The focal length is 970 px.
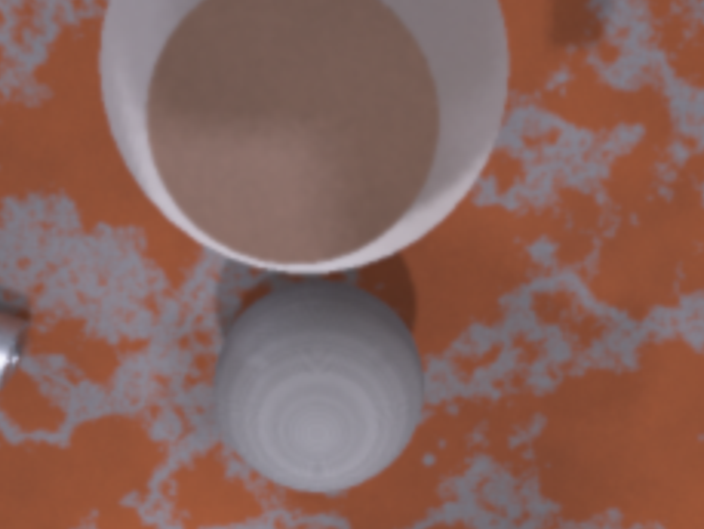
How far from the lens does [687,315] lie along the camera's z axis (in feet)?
0.809

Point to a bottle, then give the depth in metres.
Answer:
(302, 63), 0.098 metres

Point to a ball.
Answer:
(318, 385)

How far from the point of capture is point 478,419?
0.255 metres

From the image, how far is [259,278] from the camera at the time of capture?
9.53 inches

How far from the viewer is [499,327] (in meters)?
0.247

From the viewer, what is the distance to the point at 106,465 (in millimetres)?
257
